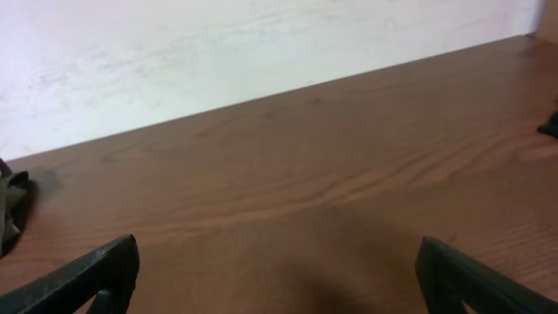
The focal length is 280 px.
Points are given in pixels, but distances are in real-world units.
The point at [127, 99] and the point at [309, 118] are 0.385 m apart.
The camera's distance to the point at [424, 150] comes out to 0.366 m.
Of the point at [261, 280] and the point at [461, 151], the more distant from the viewpoint is the point at [461, 151].
The depth of the point at [179, 84] minus the depth of the point at [309, 118] comes out to 0.082 m.
Along the camera's viewing axis, the point at [99, 295] is 0.082 m out.
